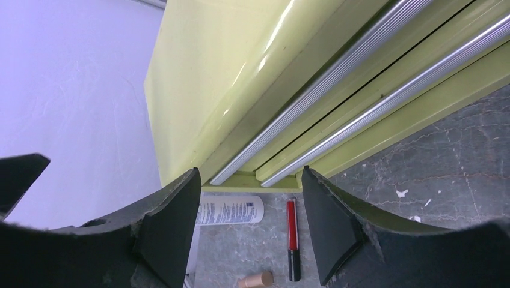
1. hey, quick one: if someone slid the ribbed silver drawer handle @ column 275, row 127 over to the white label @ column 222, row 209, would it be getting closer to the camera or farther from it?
farther
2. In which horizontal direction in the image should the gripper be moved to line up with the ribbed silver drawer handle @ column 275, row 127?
right
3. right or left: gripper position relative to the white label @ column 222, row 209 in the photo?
right
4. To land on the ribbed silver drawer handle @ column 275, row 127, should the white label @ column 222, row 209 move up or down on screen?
up
